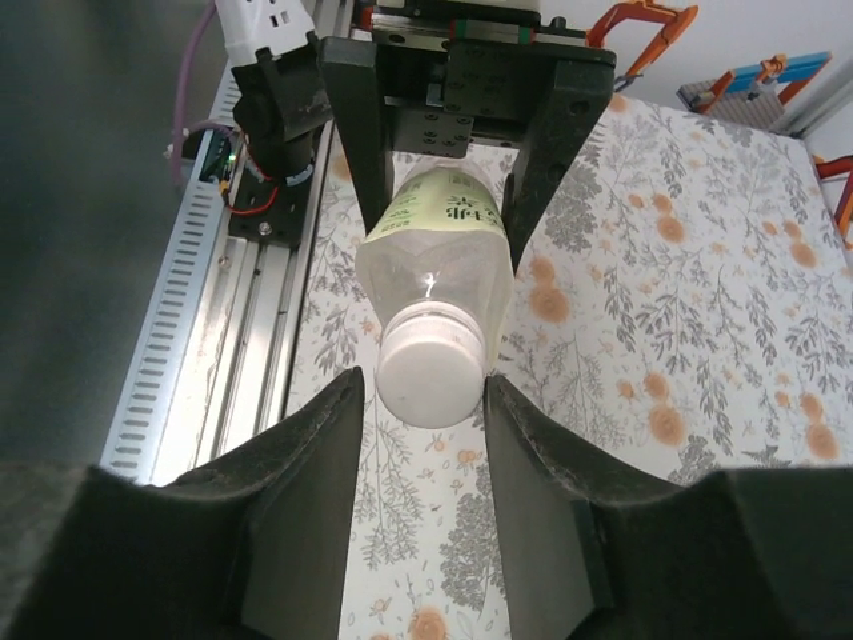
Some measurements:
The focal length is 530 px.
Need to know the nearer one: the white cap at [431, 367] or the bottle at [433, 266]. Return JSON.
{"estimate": "white cap"}
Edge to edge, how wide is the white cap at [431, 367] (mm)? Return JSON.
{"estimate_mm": 29}
